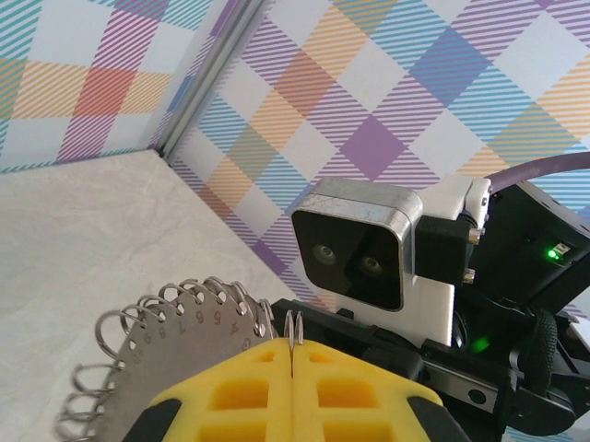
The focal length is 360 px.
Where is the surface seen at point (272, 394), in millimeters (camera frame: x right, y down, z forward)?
(-3, 31, 65)

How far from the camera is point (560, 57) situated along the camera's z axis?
1.711 feet

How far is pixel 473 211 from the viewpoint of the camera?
0.125 meters

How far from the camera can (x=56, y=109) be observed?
0.511 meters

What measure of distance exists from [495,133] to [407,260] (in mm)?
570

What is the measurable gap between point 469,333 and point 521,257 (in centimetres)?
5.9

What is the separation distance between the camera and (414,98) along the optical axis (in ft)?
2.003

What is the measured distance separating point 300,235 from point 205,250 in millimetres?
540

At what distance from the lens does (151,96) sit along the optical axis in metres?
0.656

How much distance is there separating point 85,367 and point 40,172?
31.9 centimetres

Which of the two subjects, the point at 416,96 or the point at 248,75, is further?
the point at 248,75

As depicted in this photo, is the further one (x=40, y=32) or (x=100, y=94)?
(x=100, y=94)

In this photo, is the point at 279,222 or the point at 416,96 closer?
the point at 416,96

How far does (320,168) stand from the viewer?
709 mm

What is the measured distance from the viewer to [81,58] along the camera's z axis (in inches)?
18.90

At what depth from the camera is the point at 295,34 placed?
651mm

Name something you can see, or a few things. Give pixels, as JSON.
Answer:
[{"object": "keyring", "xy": [175, 341]}]

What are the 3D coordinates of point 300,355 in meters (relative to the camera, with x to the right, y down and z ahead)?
(0.002, 0.029, 0.080)
